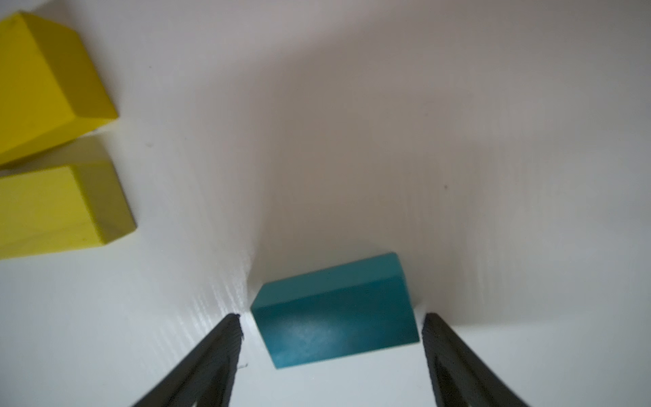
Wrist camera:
* **far object the teal block located at column 334, row 310 vs the spot at pixel column 238, row 367:** the spot at pixel column 238, row 367
* **dist the spot at pixel column 455, row 187 to the teal block located at column 334, row 310:** 6 centimetres
* **proximity winner the spot at pixel column 59, row 372 vs the spot at pixel column 354, row 227:** the spot at pixel column 354, row 227
* **the spot at pixel column 354, row 227 to the spot at pixel column 59, row 372 dist:** 17 centimetres
* **distance the spot at pixel column 547, row 246 to the spot at pixel column 190, row 194:** 14 centimetres
* **the spot at pixel column 190, row 194 camera distance:** 9 centimetres
